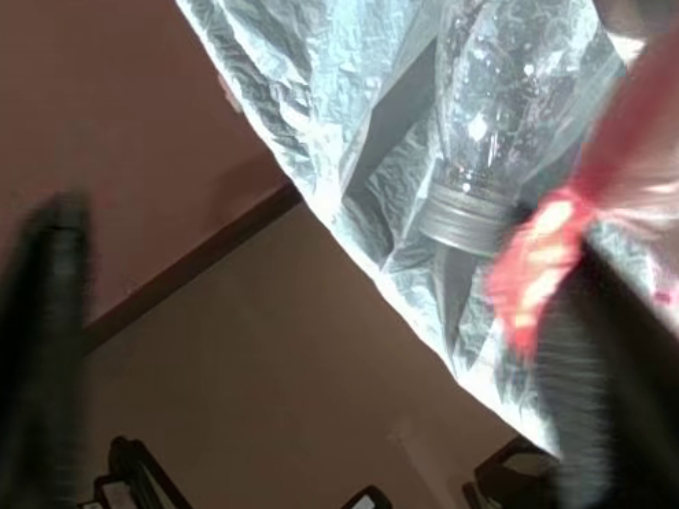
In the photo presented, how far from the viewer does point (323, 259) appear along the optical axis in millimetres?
927

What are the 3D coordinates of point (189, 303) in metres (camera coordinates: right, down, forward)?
(-0.150, 0.050, 0.874)

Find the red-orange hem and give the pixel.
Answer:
(545, 264)

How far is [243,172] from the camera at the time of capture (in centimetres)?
83.0

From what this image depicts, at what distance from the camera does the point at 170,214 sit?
2.657 ft

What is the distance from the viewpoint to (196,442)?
0.935 meters

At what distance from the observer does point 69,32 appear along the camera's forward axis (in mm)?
701

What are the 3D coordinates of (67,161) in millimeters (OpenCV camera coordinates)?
(-231, -79, 736)

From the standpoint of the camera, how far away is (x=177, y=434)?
920 millimetres

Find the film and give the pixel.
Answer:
[504,73]

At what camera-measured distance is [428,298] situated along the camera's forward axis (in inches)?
12.50

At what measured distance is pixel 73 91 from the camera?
0.715m
